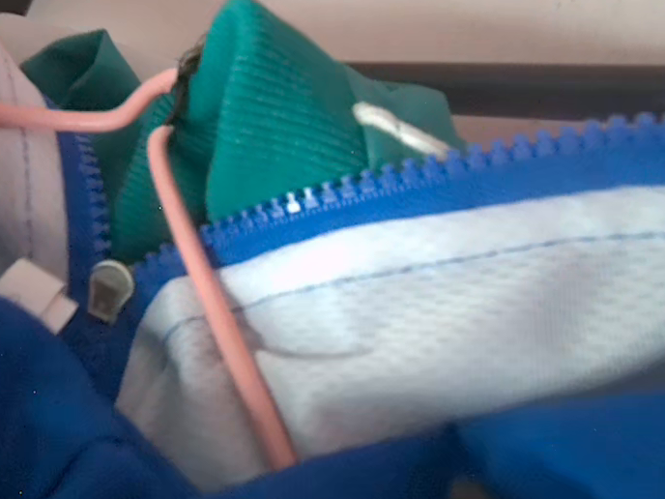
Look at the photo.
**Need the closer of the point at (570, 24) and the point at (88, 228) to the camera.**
point at (88, 228)

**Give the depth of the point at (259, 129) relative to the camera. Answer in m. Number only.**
0.137

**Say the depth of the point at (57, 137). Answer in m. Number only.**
0.159

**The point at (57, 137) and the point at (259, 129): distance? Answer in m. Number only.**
0.061

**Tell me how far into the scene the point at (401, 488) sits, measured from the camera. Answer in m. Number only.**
0.108

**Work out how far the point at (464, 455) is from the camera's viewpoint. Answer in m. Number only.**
0.114

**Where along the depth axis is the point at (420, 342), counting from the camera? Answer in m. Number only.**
0.124

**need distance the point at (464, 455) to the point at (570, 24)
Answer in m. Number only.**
0.216

